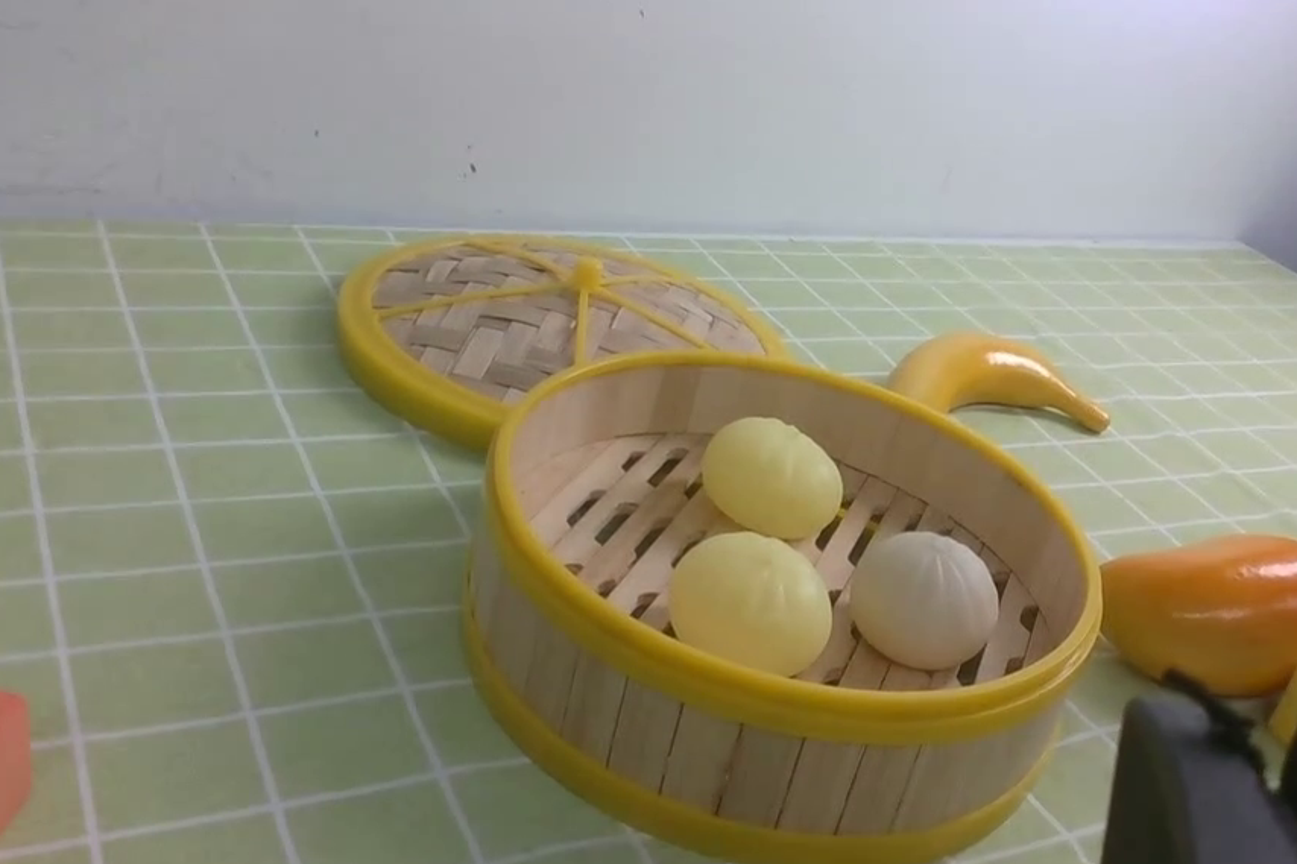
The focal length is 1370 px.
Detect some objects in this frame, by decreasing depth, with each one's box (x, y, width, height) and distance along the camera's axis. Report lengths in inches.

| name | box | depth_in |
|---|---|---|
| yellow banana | [888, 333, 221, 100] | 27.8 |
| woven steamer lid | [339, 235, 446, 214] | 24.3 |

